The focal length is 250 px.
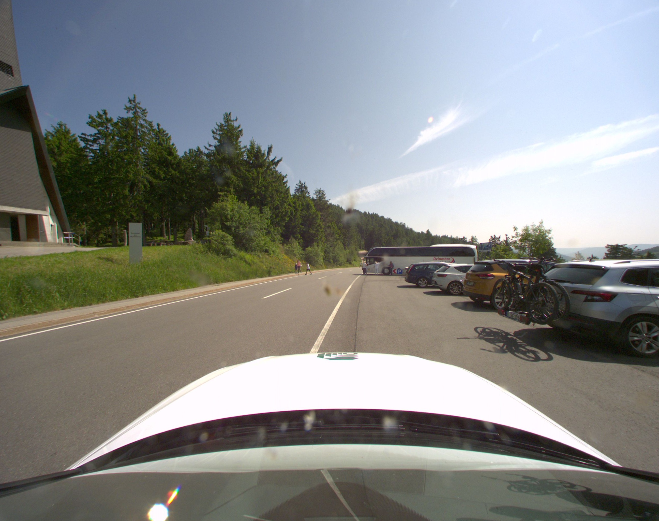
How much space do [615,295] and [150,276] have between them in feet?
55.0

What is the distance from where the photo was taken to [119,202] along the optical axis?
35491 mm

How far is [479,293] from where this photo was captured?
801 centimetres

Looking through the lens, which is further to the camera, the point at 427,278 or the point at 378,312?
the point at 427,278

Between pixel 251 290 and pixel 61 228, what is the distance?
33.2m

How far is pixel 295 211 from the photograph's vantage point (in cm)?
5969

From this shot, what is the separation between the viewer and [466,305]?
8531mm

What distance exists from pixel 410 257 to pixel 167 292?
2413 cm

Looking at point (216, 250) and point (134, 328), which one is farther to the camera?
point (216, 250)

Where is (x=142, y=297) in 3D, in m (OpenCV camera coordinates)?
(-8.84, 1.75, 11.39)

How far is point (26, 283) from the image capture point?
8.08m

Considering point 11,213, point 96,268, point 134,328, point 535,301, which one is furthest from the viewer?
point 11,213

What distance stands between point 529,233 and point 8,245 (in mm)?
38502

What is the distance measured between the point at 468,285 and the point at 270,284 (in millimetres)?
12776

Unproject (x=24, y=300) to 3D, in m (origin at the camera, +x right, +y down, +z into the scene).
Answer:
(-9.88, 1.31, 7.87)

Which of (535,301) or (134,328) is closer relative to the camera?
(535,301)

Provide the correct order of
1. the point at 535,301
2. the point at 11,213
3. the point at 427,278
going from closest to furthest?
the point at 535,301 → the point at 427,278 → the point at 11,213

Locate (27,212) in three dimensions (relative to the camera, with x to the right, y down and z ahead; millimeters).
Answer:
(-26460, -3993, 21299)

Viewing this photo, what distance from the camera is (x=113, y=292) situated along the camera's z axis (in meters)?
10.6

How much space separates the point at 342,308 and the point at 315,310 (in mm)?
866

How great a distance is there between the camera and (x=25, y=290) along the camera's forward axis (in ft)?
26.0

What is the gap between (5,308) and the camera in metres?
7.31

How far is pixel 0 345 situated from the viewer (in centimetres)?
491
